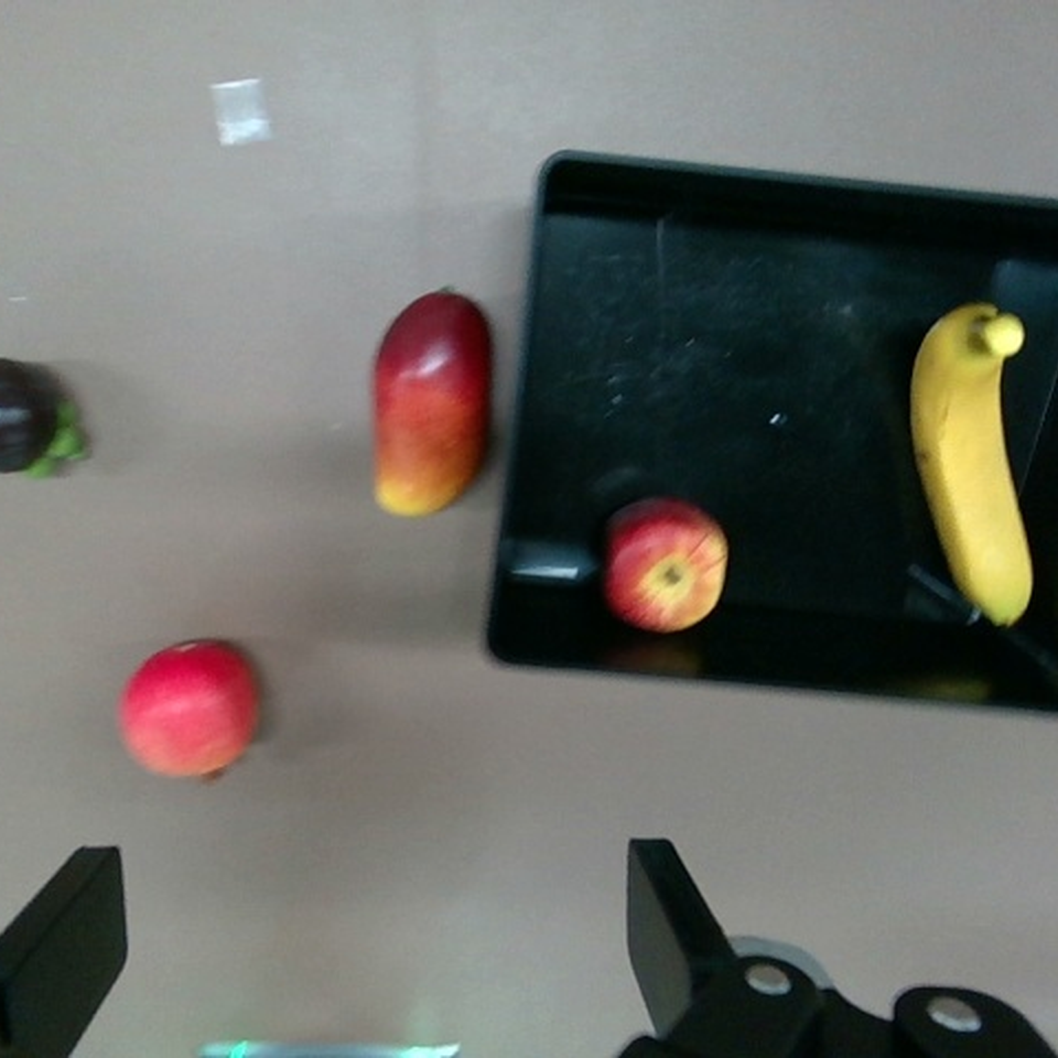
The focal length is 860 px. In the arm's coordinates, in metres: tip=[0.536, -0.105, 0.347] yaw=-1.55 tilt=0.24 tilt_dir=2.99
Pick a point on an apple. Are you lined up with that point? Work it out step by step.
Apple: pixel (664, 549)
Going straight down, the gripper lands at: (437, 473)
Error right in the image ≈ 0.120 m
Error up in the image ≈ -0.040 m
Image right, in the arm's axes = (cos(yaw), sin(yaw)) = (cos(-1.55), sin(-1.55)) = (0.021, -1.000)
Image up, in the arm's axes = (-sin(yaw), cos(yaw)) = (1.000, 0.021)
Move = error right * image right + error up * image up = 0.120 * (0.021, -1.000) + (-0.040) * (1.000, 0.021) = (-0.037, -0.121) m
Goal = tip + move = (0.536, -0.105) + (-0.037, -0.121) = (0.499, -0.226) m
Length of the move = sqrt((-0.037)^2 + (-0.121)^2) = 0.127 m
Lined up (within 0.02 m)? 0.127 >= 0.02, so no
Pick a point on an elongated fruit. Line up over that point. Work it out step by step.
Elongated fruit: pixel (959, 430)
Going straight down, the gripper lands at: (437, 473)
Error right in the image ≈ 0.274 m
Error up in the image ≈ 0.019 m
Image right, in the arm's axes = (cos(yaw), sin(yaw)) = (cos(-1.55), sin(-1.55)) = (0.021, -1.000)
Image up, in the arm's axes = (-sin(yaw), cos(yaw)) = (1.000, 0.021)
Move = error right * image right + error up * image up = 0.274 * (0.021, -1.000) + 0.019 * (1.000, 0.021) = (0.025, -0.274) m
Goal = tip + move = (0.536, -0.105) + (0.025, -0.274) = (0.561, -0.379) m
Length of the move = sqrt(0.025^2 + (-0.274)^2) = 0.275 m
Lined up before the move (within 0.02 m)? 0.275 >= 0.02, so no
